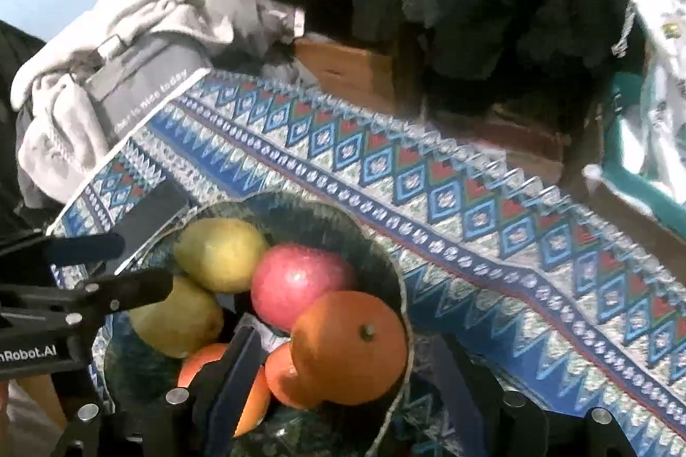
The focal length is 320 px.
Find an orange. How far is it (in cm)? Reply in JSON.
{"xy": [351, 345], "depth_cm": 15.5}
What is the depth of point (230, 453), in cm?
20.1
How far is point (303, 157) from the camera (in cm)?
33.0
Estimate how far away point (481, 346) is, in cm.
19.3
